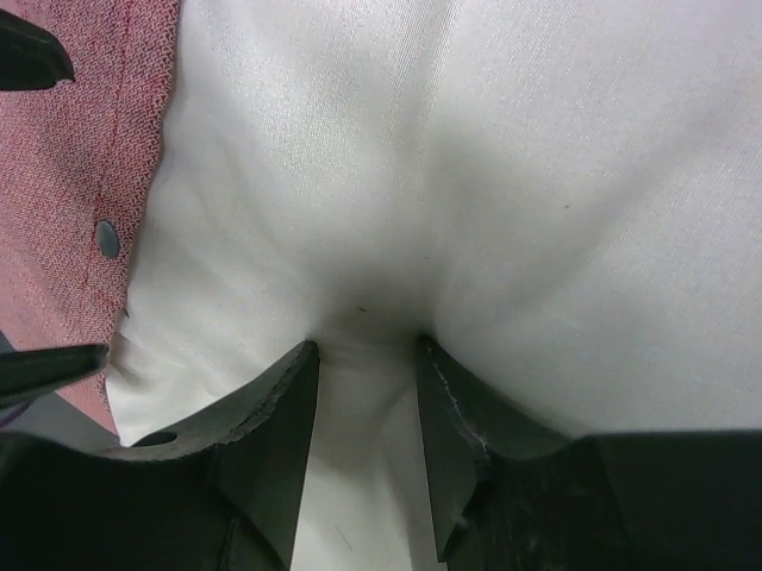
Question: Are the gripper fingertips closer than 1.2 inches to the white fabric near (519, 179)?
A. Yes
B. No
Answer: B

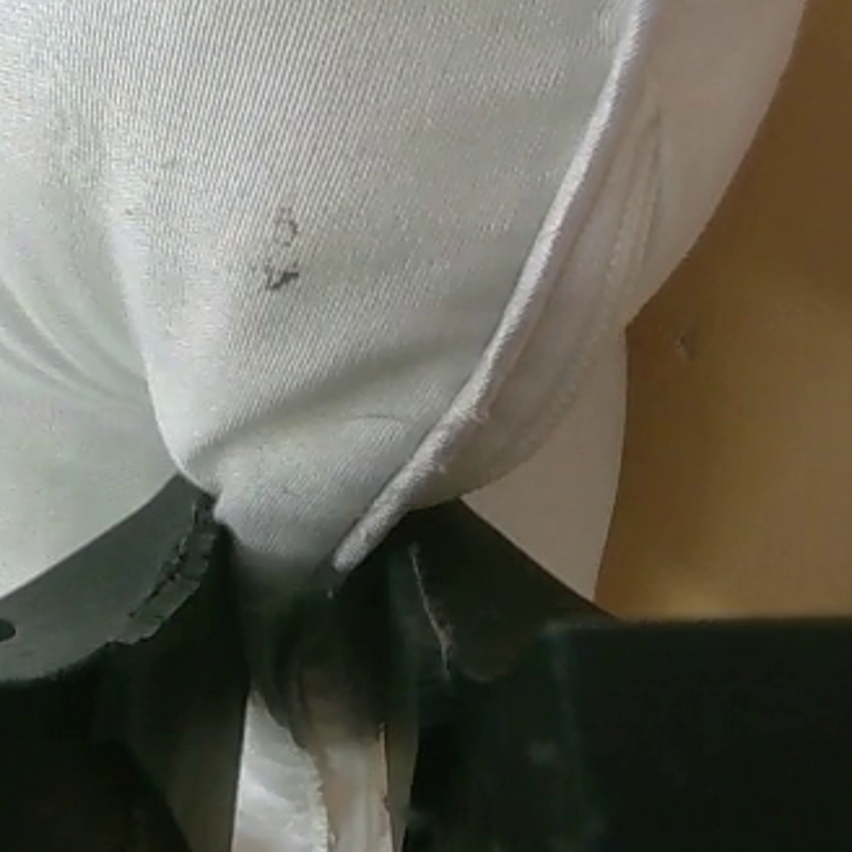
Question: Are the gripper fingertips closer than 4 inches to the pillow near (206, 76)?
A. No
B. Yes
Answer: B

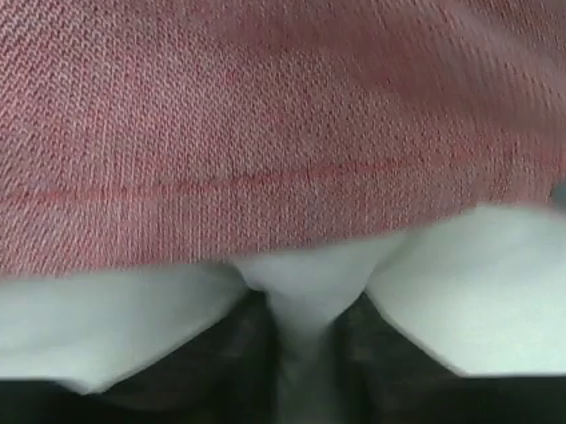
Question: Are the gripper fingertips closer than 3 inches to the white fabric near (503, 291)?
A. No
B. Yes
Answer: B

